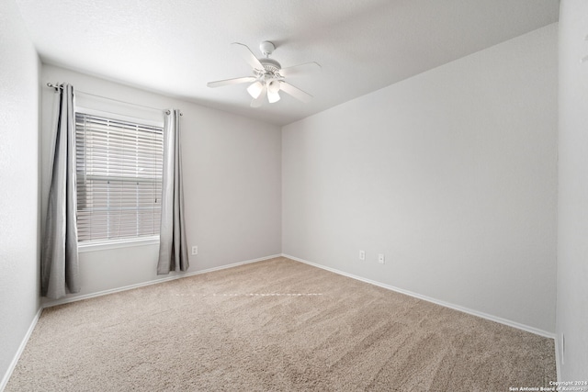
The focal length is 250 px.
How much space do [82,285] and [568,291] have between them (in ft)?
13.2

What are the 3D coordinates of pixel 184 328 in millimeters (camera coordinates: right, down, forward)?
(-944, 1137, 2145)

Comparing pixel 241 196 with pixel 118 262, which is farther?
pixel 241 196

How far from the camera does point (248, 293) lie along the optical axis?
2.89 m

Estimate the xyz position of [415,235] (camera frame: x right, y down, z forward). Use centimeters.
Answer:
(136, 44, 278)

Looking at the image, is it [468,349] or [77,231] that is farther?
[77,231]

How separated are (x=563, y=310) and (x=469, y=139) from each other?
1.53 meters

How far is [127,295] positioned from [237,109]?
283 cm

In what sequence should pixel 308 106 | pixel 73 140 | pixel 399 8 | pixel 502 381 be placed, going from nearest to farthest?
pixel 502 381 < pixel 399 8 < pixel 73 140 < pixel 308 106

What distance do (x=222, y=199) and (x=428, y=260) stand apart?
114 inches

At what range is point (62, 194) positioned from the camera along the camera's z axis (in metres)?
2.50

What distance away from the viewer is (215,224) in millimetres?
3803

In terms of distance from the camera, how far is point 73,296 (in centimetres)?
268

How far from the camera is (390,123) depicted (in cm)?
302

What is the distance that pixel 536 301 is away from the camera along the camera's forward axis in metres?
2.02

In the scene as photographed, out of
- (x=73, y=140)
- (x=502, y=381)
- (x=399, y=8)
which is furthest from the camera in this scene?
(x=73, y=140)

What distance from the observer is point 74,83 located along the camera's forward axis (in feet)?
8.80

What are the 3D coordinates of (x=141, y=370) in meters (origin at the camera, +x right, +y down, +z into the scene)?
(-1.00, 1.14, 1.63)

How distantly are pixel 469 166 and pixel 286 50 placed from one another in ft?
6.69

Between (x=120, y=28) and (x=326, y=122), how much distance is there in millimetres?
2629

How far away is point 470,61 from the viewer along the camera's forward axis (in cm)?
236

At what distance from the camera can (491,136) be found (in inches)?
88.2

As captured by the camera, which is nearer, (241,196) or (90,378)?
(90,378)
